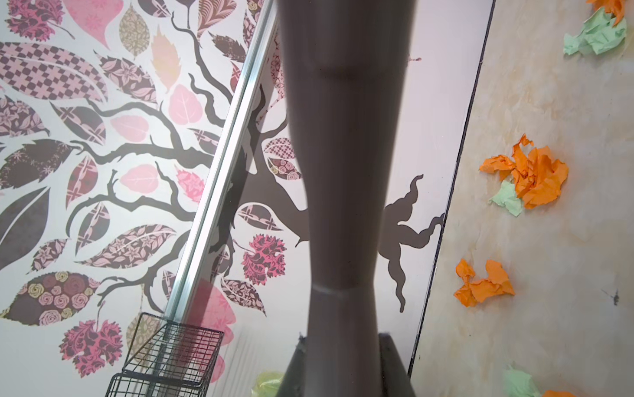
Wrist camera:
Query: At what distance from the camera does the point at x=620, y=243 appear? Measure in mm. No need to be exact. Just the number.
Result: 238
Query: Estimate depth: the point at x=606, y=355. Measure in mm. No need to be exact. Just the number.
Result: 230
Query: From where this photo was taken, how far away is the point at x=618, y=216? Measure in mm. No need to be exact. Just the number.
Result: 243
